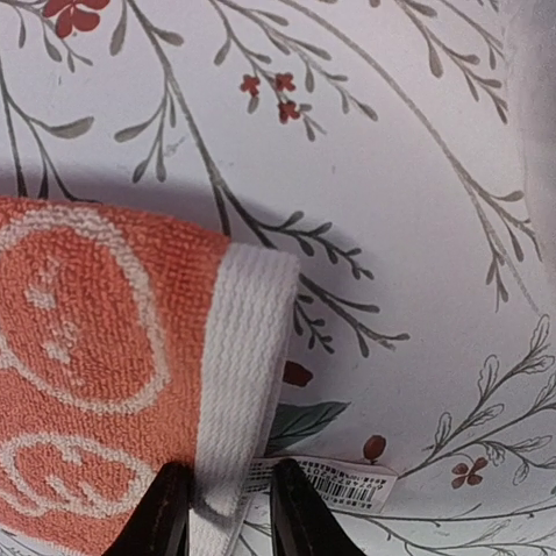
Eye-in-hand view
Tool frame: the towel at (48,351)'s up/down offset from the tool axis? (in mm)
=> Up by 34 mm
In this wrist-cam shot, is the barcode label at (344,485) right of the fingers? (Y/N)
=> Y
how far in front of the tool tip is the towel at (48,351), along the approach
(in mm)
=> Approximately 8 mm
In the eye-in-hand camera, how far vertically is the barcode label at (344,485) from the gripper's approach line? (in mm)
=> Down by 3 mm
